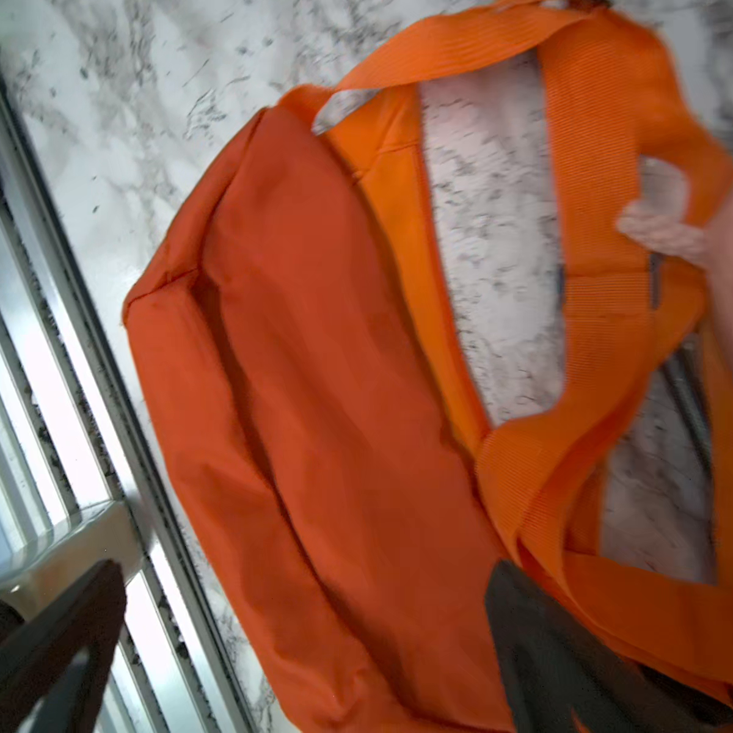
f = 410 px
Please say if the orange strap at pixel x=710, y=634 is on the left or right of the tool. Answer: Right, no doubt.
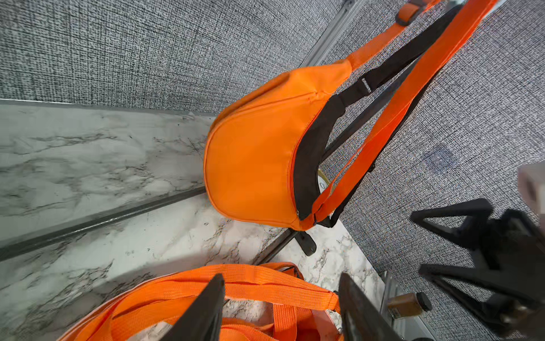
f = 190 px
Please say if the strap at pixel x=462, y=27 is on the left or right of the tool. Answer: Right, no doubt.
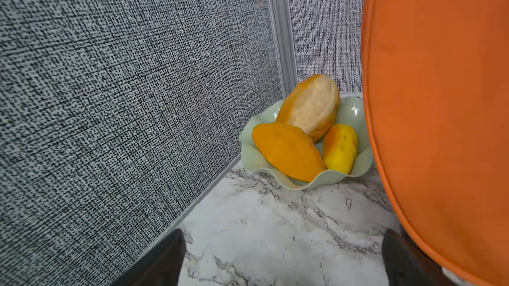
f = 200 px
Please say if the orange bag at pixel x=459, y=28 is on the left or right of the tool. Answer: Right, no doubt.
